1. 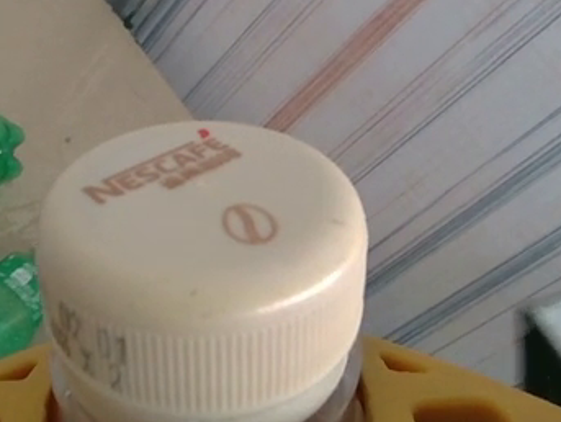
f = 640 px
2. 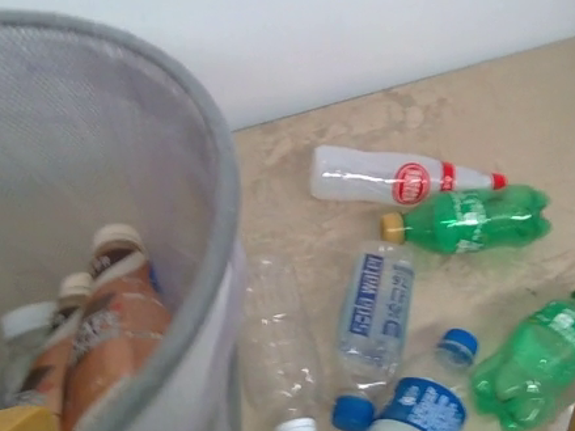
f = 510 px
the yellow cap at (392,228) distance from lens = 47.7 cm
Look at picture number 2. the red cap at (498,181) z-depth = 52.9 cm
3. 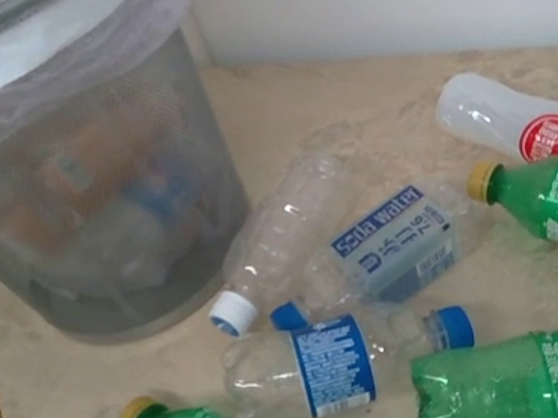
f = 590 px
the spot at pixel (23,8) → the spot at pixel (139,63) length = 7.6 cm
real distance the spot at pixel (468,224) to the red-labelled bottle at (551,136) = 9.8 cm
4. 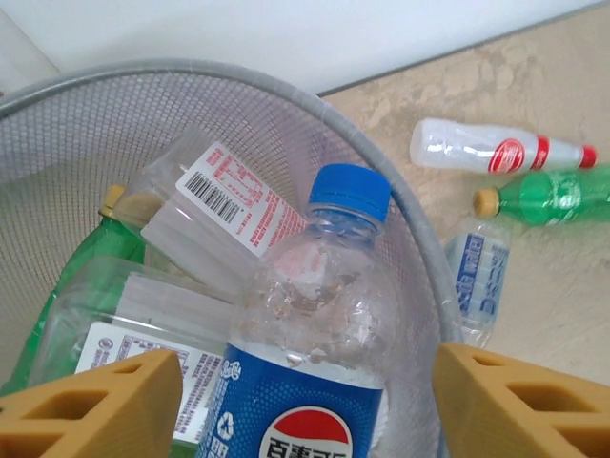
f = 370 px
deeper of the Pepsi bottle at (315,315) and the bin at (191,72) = the bin
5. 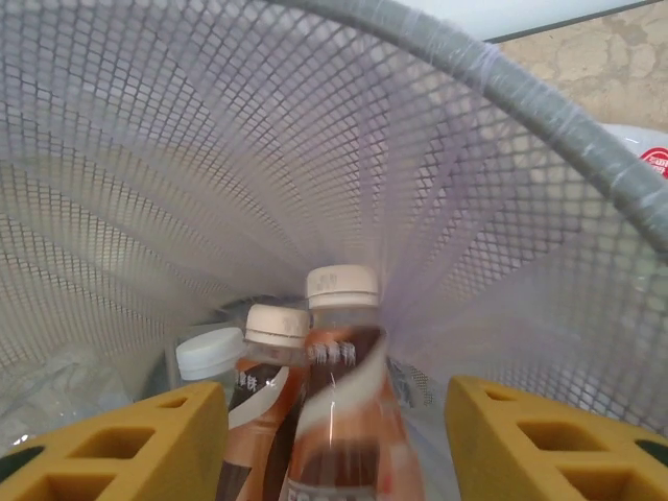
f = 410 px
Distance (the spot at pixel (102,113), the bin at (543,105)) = 11.7 cm
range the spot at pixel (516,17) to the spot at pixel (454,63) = 42.3 cm
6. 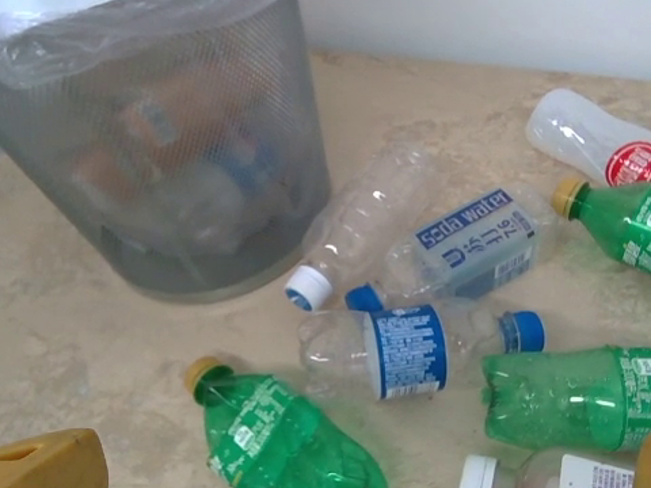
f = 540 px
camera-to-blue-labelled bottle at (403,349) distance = 31.5 cm
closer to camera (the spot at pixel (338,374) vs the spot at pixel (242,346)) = the spot at pixel (338,374)
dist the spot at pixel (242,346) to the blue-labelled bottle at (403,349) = 14.9 cm
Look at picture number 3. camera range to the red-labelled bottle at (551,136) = 44.3 cm
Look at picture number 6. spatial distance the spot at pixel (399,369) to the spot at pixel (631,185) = 22.5 cm
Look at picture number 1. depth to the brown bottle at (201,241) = 6.3 cm
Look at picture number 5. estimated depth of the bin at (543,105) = 7.1 cm
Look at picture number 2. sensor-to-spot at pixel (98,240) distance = 34.8 cm
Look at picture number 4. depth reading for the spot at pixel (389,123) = 48.8 cm
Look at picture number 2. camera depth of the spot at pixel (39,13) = 26.4 cm
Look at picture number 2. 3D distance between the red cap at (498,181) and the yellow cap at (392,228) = 14.2 cm
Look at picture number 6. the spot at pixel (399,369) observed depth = 31.4 cm
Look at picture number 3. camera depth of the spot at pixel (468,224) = 42.5 cm
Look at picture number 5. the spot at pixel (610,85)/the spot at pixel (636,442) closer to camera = the spot at pixel (636,442)
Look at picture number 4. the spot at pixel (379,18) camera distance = 44.3 cm
